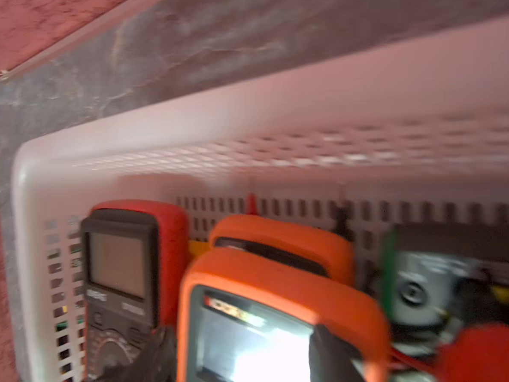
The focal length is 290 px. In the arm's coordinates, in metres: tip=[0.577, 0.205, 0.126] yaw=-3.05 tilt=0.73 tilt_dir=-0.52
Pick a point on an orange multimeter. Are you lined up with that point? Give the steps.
Orange multimeter: pixel (276, 279)
Where the gripper would land if lowered vertically: (264, 322)
Error right in the image ≈ 0.000 m
Error up in the image ≈ 0.014 m
Image right, in the arm's axes = (cos(yaw), sin(yaw)) = (cos(-3.05), sin(-3.05)) = (-0.996, -0.091)
Image up, in the arm's axes = (-sin(yaw), cos(yaw)) = (0.091, -0.996)
Move = error right × image right + error up × image up = 0.000 × (-0.996, -0.091) + 0.014 × (0.091, -0.996) = (0.001, -0.014) m
Target = tip + move = (0.577, 0.205) + (0.001, -0.014) = (0.578, 0.191) m
Distance to move = √(0.001² + (-0.014)²) = 0.014 m
Lined up (within 0.02 m)? 0.014 < 0.02, so yes
